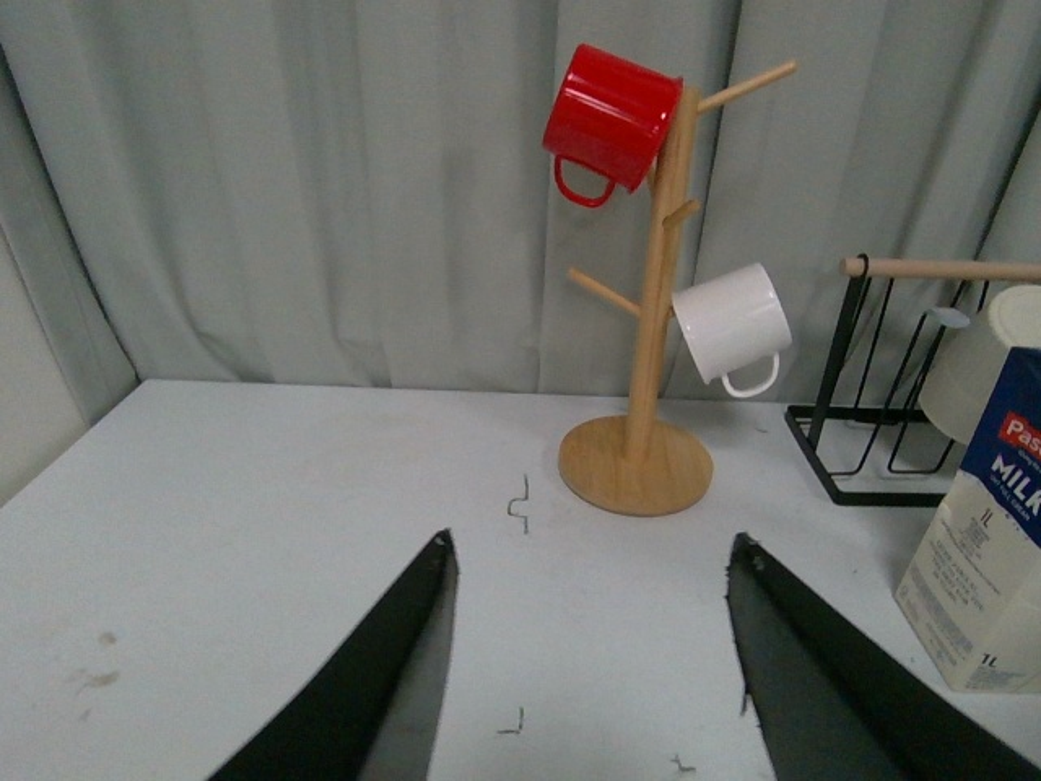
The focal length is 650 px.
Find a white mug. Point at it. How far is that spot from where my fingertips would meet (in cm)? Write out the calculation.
Where the fingertips would meet: pixel (577, 536), depth ≈ 10.2 cm
White mug: pixel (732, 327), depth ≈ 43.8 cm
Forward = object depth - fingertip depth = 43.8 - 10.2 = 33.6 cm
Right of the fingertips ≈ 13.5 cm
Down from the fingertips ≈ -7.0 cm
Straight-line distance = √(forward² + right² + down²) = √(33.6² + 13.5² + (-7.0)²) = 36.9 cm
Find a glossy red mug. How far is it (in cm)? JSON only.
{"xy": [610, 117], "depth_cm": 37.1}
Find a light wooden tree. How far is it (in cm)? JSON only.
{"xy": [643, 350], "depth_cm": 47.3}
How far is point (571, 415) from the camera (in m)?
0.61
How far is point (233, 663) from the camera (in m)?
0.38
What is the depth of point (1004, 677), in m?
0.36
